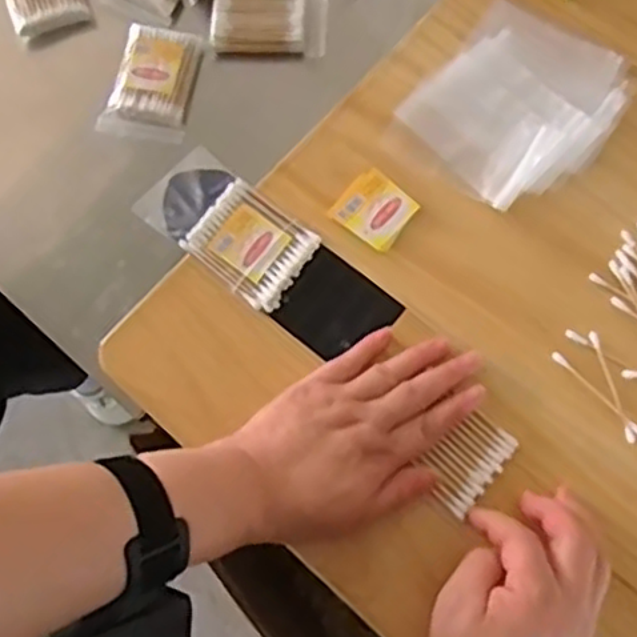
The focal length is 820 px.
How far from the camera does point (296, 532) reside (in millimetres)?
469

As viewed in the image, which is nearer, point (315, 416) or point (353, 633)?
point (315, 416)

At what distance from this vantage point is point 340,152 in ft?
1.88

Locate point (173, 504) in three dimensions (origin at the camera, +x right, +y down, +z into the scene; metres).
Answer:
(-0.072, 0.092, 0.421)

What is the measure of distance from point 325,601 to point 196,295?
1.427ft

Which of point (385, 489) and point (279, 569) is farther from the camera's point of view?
point (279, 569)

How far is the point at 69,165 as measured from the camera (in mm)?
623

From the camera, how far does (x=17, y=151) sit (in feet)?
2.09

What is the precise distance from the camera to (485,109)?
565 millimetres

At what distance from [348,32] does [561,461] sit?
1.360 ft

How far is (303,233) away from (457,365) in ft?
0.44

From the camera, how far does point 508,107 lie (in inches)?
22.18

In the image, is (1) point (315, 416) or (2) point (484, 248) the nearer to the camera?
(1) point (315, 416)

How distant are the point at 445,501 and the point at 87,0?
476 millimetres

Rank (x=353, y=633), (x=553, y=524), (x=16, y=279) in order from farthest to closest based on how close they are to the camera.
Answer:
1. (x=353, y=633)
2. (x=16, y=279)
3. (x=553, y=524)

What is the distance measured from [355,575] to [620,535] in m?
0.16

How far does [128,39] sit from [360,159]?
0.718ft

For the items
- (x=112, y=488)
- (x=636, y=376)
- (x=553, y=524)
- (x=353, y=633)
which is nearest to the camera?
(x=112, y=488)

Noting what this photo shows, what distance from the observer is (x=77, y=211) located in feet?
2.01

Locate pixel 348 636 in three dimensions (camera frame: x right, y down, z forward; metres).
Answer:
(0.030, 0.310, 0.841)

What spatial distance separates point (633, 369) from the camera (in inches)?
20.74

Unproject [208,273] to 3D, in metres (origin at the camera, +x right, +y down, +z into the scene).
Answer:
(-0.072, -0.030, 0.540)

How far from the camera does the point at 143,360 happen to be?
1.742 ft
